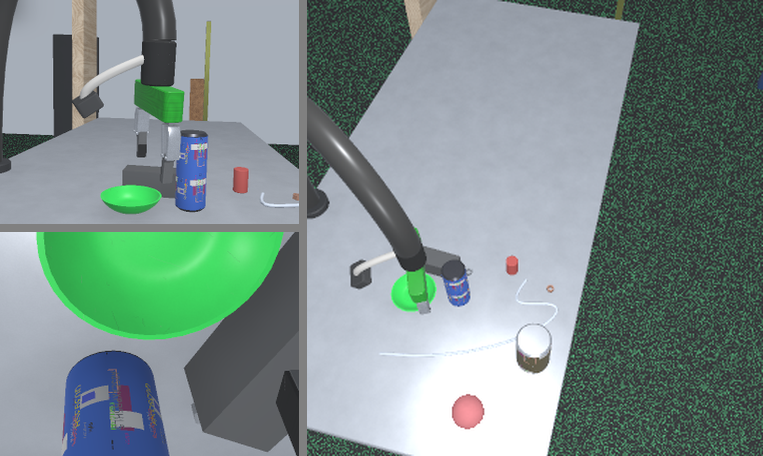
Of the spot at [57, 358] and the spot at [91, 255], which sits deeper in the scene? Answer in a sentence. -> Of the pair the spot at [57, 358] and the spot at [91, 255], the one farther out is the spot at [57, 358].
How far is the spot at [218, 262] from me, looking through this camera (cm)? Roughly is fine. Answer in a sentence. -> From the viewpoint of this photo, the spot at [218, 262] is 19 centimetres away.
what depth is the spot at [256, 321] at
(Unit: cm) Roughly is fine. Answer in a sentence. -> The camera sees the spot at [256, 321] at a depth of 20 centimetres.
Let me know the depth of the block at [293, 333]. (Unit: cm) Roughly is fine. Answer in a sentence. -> The z-distance from the camera to the block at [293, 333] is 18 centimetres.
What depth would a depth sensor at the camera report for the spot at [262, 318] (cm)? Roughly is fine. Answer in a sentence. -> The estimated depth of the spot at [262, 318] from the camera is 20 centimetres.
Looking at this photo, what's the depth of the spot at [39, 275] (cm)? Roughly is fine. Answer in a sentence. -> The spot at [39, 275] is at a depth of 19 centimetres.
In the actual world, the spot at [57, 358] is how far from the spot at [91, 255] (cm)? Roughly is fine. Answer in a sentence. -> The real-world distance between the spot at [57, 358] and the spot at [91, 255] is approximately 7 centimetres.
